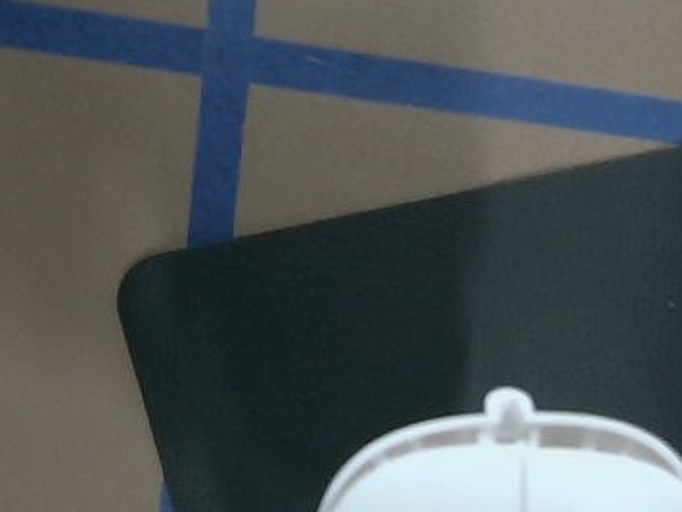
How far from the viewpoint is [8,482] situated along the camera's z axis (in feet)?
0.699

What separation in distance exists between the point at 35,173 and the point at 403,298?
3.33 inches

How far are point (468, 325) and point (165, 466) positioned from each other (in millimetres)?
78

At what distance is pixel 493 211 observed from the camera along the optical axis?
0.665 ft

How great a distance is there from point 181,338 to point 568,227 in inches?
3.63

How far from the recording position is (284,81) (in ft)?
0.652

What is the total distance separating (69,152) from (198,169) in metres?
0.027

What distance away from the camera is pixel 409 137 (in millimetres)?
202

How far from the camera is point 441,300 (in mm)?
206

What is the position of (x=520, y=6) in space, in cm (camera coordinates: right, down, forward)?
(4.0, -5.5, 19.7)

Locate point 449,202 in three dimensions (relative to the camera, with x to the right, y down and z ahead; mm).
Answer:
(25, -12, 202)

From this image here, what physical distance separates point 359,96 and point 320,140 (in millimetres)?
13

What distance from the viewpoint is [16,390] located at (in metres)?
0.209

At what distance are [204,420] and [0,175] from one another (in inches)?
2.74

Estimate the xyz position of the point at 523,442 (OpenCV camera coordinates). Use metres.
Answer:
(0.027, 0.028, 0.131)

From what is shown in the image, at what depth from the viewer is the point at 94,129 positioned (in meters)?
0.199

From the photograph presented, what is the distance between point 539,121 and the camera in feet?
0.663

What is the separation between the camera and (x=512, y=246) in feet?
0.669
